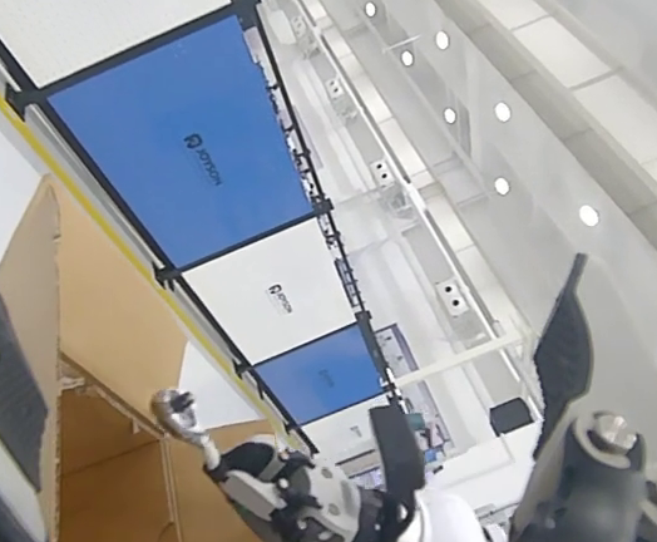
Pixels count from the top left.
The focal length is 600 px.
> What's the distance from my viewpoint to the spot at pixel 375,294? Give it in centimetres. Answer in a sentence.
I'd say 706 cm.
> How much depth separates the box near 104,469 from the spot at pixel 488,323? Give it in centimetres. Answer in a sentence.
I'd say 657 cm.
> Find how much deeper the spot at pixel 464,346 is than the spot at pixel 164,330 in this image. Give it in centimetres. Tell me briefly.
Around 647 cm deeper.
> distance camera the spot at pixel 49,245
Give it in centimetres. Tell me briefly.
Roughly 33 cm from the viewpoint.
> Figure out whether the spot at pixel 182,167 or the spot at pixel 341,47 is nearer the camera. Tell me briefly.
Going with the spot at pixel 182,167.
